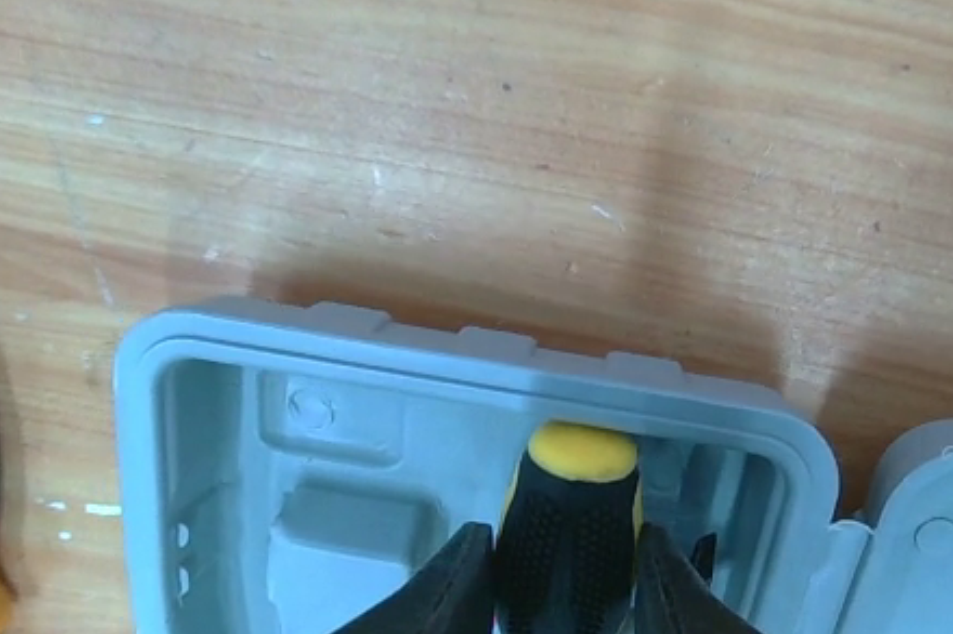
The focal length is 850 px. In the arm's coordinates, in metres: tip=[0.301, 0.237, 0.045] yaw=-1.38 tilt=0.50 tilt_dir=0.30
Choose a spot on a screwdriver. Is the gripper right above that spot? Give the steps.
Screwdriver: at (572, 513)
Where the gripper would land: (565, 548)
Offset right in the picture ≈ 0.002 m
Offset up in the picture ≈ 0.013 m
Picture right, in the arm's axes = (cos(yaw), sin(yaw)) = (cos(-1.38), sin(-1.38)) = (0.190, -0.982)
Picture up, in the arm's axes = (-sin(yaw), cos(yaw)) = (0.982, 0.190)
Move = offset right * picture right + offset up * picture up = 0.002 * (0.190, -0.982) + 0.013 * (0.982, 0.190) = (0.013, 0.001) m
Goal = tip + move = (0.301, 0.237) + (0.013, 0.001) = (0.314, 0.238) m
Length of the move = sqrt(0.013^2 + 0.001^2) = 0.013 m
Lined up (within 0.02 m)? 0.013 < 0.02, so yes
